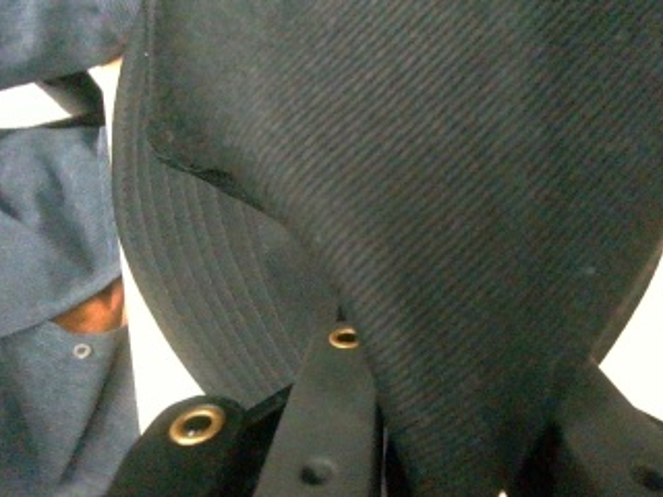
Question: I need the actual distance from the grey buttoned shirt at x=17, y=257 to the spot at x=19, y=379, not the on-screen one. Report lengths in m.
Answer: 0.105 m

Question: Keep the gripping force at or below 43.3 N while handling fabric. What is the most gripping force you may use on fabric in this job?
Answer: You may use at most 43.3 N of gripping force.

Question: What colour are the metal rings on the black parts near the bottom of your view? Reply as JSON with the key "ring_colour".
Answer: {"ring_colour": "gold"}

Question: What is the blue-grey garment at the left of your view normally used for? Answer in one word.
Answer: Wearing

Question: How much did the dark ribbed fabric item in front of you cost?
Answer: Can't tell from the photo.

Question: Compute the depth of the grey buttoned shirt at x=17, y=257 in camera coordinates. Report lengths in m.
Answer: 0.413 m

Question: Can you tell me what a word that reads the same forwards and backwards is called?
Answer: A palindrome.

